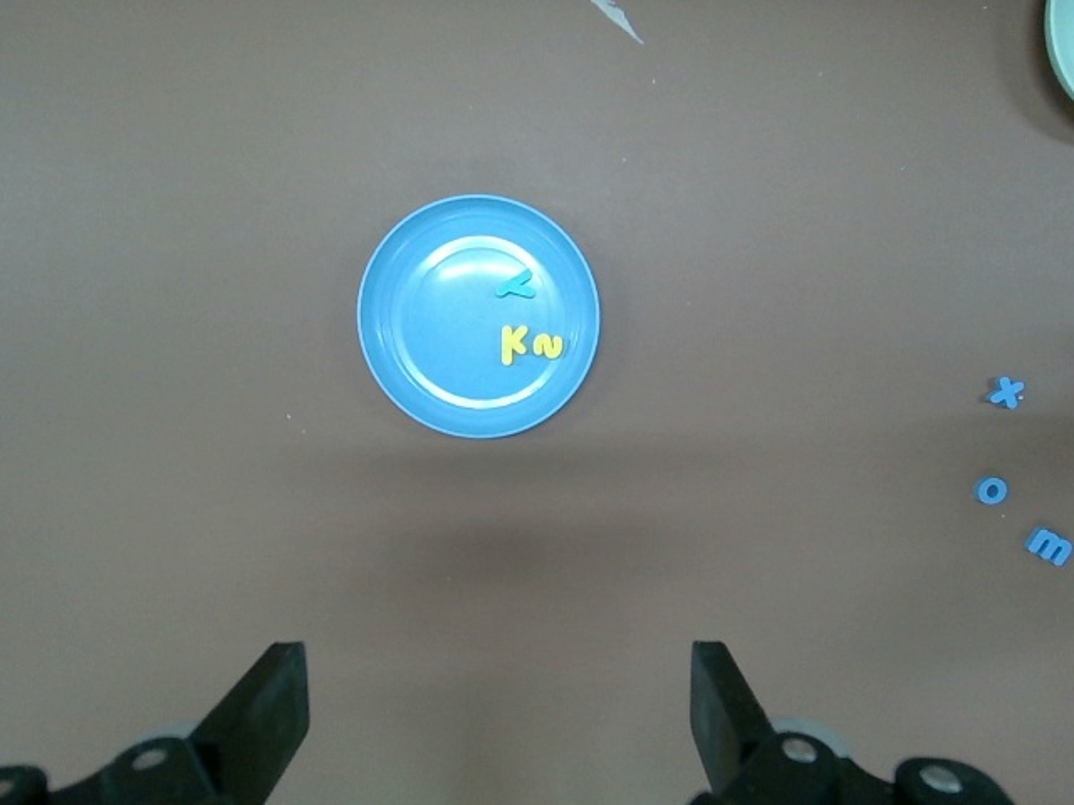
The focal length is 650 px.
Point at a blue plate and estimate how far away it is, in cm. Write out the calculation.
Pixel: (479, 306)
Edges: (358, 316), (598, 316)
Apparent size = 598 − 358 = 240 px
True size ≈ 19.7 cm
Distance = focal length × true size ÷ apparent size = 650 × 19.7 ÷ 240 = 53.4 cm
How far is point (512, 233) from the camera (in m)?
0.535
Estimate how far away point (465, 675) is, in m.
0.601
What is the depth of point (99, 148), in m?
0.531
